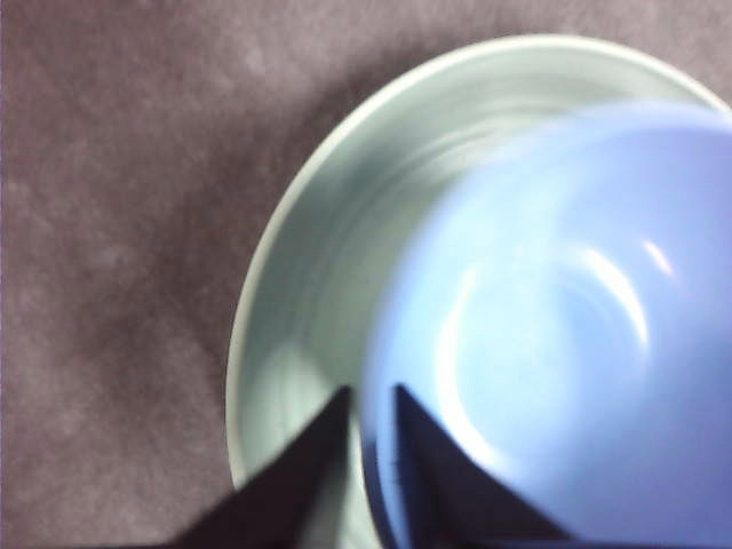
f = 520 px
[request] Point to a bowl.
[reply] <572, 344>
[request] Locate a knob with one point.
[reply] I'd need a view that shows the knob, and this one doesn't.
